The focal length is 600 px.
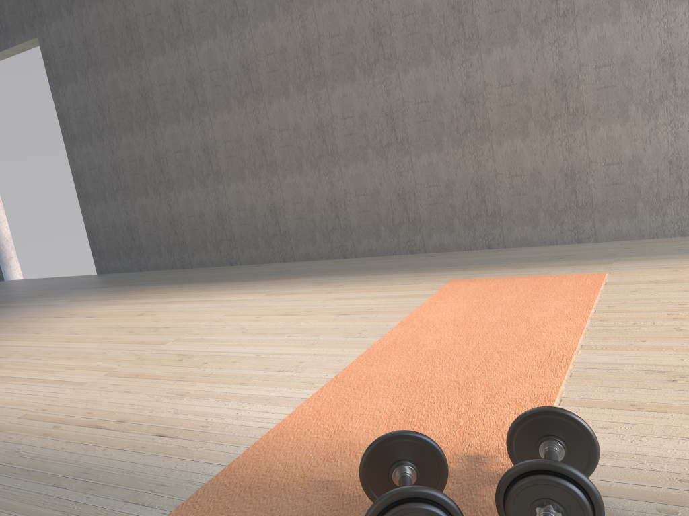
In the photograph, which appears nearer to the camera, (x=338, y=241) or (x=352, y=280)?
(x=352, y=280)

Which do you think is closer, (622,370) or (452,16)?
(622,370)

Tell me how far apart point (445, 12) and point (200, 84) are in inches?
73.0

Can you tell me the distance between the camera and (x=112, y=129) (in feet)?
15.8

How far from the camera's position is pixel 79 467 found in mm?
1640

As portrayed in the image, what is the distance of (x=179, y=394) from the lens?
6.76 feet

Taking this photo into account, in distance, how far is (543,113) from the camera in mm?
3223

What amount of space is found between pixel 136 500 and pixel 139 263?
386cm

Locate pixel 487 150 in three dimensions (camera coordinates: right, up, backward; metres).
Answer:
(0.82, 0.62, -3.41)

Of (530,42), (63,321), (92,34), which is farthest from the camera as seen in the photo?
(92,34)

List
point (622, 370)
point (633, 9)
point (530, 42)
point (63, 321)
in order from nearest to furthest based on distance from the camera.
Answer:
point (622, 370) → point (633, 9) → point (530, 42) → point (63, 321)

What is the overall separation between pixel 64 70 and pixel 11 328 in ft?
7.72

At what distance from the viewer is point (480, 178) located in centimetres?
347

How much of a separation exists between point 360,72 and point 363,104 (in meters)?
0.19

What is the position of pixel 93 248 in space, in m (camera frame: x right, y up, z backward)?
(-2.22, 0.09, -5.28)

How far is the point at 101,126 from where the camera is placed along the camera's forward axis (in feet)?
15.9

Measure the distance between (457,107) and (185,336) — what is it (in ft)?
6.48

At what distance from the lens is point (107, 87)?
4726mm

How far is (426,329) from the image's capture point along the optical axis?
2.29m

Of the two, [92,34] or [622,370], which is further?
[92,34]

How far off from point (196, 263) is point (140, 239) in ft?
2.00

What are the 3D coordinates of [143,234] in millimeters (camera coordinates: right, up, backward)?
(-1660, 192, -4932)

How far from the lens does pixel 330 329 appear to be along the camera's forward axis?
251cm
